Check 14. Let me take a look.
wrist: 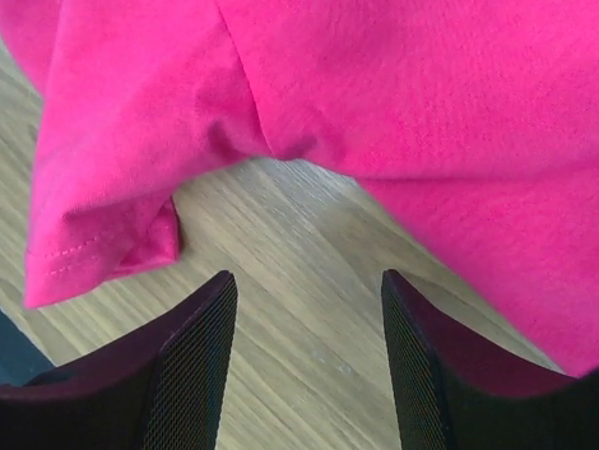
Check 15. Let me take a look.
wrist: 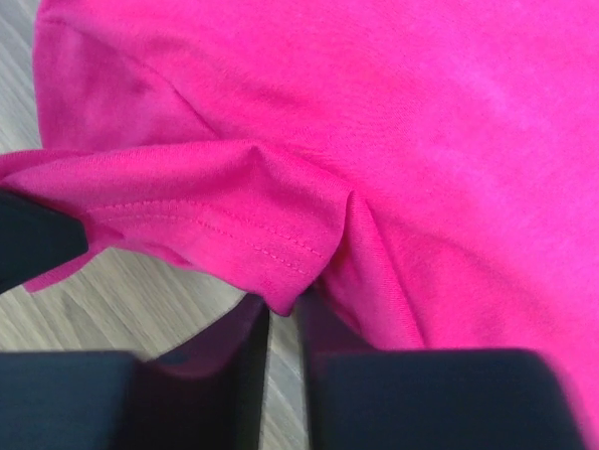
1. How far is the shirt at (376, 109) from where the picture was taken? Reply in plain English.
It's 13.9 centimetres away.
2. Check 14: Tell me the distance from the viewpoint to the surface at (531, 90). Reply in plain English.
I'd estimate 13.5 centimetres.
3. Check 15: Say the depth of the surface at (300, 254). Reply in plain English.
About 13.2 centimetres from the camera.
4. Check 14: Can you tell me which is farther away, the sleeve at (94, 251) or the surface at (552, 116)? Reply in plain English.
The sleeve at (94, 251) is the more distant one.
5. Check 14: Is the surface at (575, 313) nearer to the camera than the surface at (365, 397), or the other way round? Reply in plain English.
That's the surface at (575, 313).
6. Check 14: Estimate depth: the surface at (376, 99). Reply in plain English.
Close to 15.3 centimetres.
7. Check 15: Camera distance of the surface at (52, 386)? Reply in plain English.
Maybe 3.2 centimetres.
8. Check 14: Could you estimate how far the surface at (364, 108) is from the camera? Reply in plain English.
Approximately 15.4 centimetres.
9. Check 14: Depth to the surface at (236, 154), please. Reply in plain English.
It's about 17.5 centimetres away.
